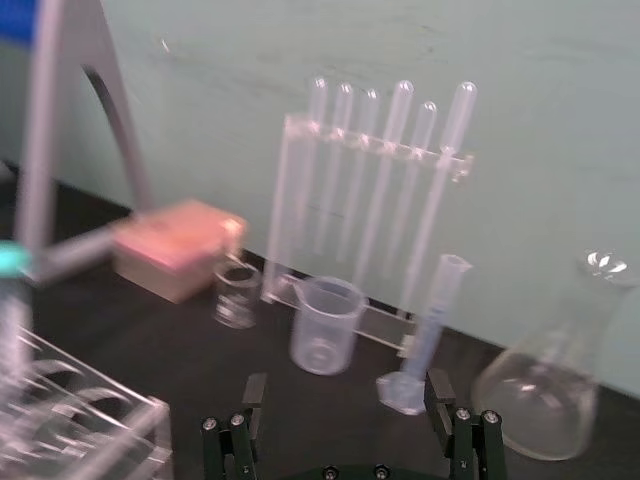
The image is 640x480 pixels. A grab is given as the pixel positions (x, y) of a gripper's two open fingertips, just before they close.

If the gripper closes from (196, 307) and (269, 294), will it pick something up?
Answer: No

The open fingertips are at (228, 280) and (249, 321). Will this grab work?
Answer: Yes

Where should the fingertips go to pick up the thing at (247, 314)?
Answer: [[211, 281], [261, 320]]

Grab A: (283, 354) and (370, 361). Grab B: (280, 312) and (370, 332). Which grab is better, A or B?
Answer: B

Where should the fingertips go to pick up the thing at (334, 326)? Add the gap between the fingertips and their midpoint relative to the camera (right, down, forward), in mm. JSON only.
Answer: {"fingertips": [[280, 313], [370, 333]], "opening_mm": 79, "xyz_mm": [1, 66, 337]}

